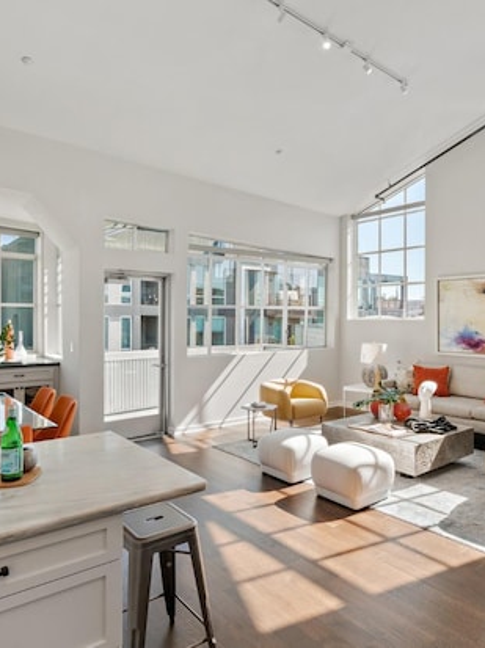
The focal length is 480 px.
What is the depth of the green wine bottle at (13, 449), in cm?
170.4
